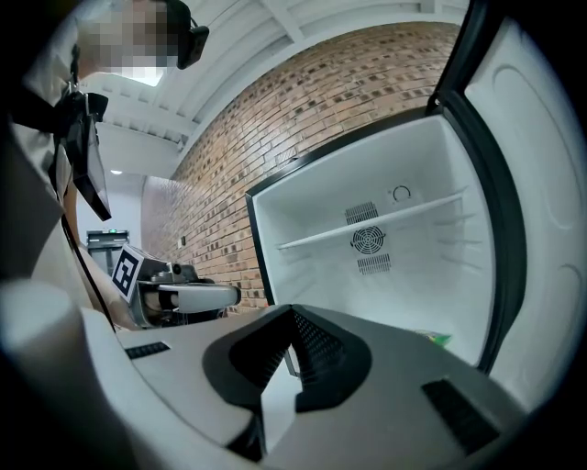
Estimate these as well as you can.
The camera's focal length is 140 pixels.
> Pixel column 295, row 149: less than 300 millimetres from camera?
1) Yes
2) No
2) No
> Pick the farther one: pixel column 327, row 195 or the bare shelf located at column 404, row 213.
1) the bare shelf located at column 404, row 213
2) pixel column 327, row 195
2) pixel column 327, row 195
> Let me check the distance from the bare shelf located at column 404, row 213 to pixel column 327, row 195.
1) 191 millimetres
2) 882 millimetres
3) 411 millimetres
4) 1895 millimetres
1) 191 millimetres
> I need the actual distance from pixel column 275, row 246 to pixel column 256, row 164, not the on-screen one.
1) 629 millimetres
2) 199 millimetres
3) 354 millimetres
1) 629 millimetres
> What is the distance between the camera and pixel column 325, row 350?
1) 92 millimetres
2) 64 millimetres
2) 64 millimetres
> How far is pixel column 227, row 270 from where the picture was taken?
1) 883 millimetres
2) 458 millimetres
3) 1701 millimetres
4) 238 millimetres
1) 883 millimetres
